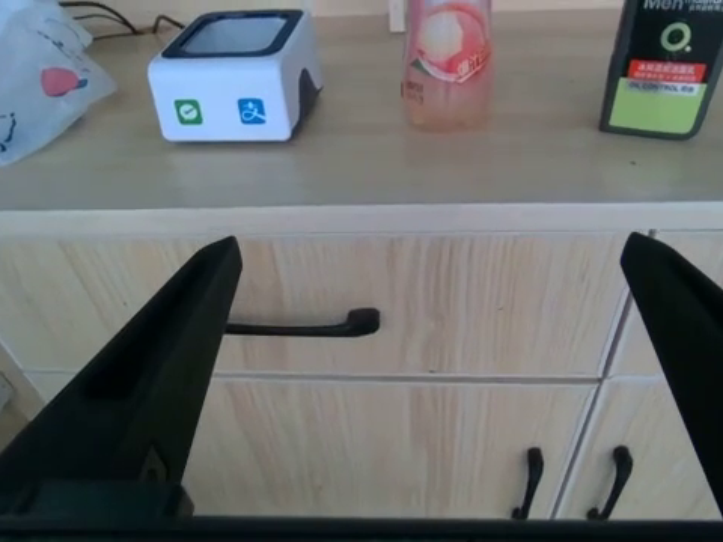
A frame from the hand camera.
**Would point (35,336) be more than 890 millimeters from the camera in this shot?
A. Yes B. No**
B

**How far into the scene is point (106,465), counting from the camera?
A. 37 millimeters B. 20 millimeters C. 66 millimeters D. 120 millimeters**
C

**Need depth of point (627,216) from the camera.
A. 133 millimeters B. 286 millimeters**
B

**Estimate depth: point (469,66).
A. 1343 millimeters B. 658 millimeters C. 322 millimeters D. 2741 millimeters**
C

